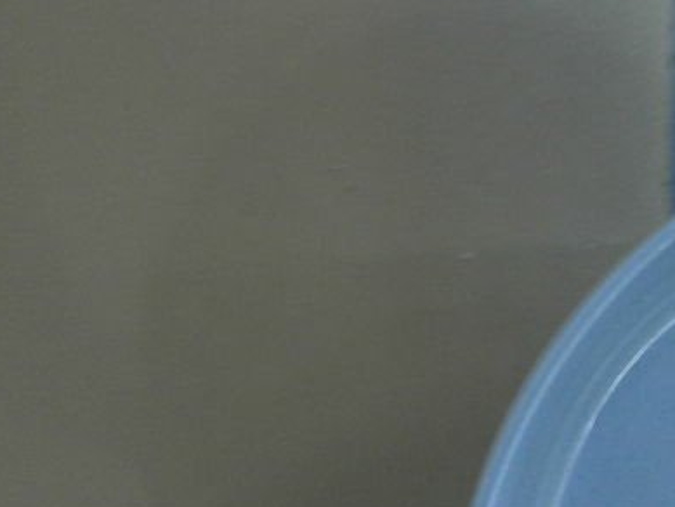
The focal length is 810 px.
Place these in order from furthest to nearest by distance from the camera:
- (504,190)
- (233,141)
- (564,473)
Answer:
1. (504,190)
2. (233,141)
3. (564,473)

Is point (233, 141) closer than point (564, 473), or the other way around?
point (564, 473)

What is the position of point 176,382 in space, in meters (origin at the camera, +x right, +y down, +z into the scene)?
(-0.041, 0.033, 0.210)

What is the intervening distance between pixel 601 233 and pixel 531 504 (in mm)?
92

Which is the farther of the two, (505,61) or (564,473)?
(505,61)

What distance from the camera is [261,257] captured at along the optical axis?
21.3cm

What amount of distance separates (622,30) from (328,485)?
15.6 cm

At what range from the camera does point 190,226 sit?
0.680 feet

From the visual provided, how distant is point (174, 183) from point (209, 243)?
0.02 m

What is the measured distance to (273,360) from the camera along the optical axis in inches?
8.50

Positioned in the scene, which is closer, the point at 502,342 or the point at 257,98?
the point at 257,98

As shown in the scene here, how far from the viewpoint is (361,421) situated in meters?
0.22

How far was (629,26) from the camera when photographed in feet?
0.77

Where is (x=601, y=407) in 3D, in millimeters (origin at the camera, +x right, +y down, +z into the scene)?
(60, 35, 181)

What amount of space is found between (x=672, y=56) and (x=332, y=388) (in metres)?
0.14

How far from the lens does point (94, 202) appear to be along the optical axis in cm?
20.1

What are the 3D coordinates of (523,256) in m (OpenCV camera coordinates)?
(0.054, 0.001, 0.231)

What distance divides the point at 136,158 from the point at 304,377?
7.1cm

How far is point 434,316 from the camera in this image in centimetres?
22.6

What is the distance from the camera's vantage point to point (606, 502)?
185 millimetres

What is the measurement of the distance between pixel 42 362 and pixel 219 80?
0.266 feet

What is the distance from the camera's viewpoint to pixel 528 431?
17.4 cm

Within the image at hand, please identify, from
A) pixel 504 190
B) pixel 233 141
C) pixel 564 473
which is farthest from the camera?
pixel 504 190
